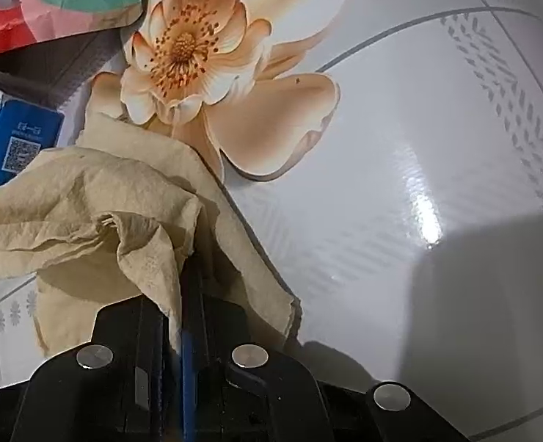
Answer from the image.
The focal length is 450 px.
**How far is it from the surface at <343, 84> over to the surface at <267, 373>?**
6.7cm

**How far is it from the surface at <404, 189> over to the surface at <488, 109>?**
2.6cm

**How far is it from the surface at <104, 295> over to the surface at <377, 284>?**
7.5cm

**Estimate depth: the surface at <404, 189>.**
9.4cm

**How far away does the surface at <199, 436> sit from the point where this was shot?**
7.4cm

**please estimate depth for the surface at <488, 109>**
9.0cm

